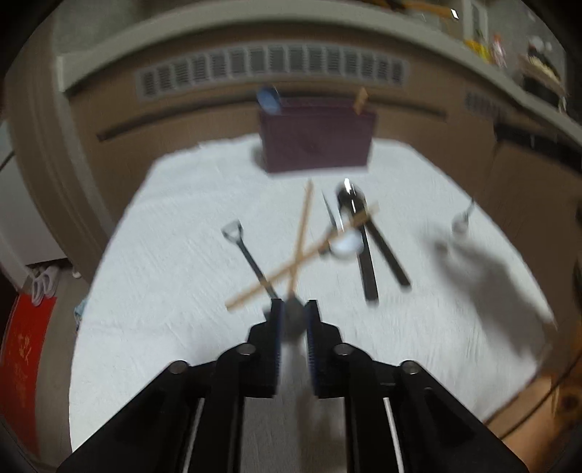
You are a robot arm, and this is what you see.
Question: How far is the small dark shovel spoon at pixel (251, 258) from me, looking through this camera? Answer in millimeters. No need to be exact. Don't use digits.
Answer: One hundred eighty-one millimetres

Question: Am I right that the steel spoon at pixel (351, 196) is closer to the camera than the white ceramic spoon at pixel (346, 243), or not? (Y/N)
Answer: N

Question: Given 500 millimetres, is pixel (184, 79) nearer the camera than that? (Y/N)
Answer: Y

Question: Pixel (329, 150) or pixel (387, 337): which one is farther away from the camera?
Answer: Pixel (329, 150)

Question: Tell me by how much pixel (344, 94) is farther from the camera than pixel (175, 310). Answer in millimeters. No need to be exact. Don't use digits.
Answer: Two hundred twenty-eight millimetres

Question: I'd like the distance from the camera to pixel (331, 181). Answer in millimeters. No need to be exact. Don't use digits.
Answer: Two hundred sixty-six millimetres

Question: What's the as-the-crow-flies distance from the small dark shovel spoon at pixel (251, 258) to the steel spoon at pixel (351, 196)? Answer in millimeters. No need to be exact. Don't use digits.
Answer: One hundred thirty-six millimetres

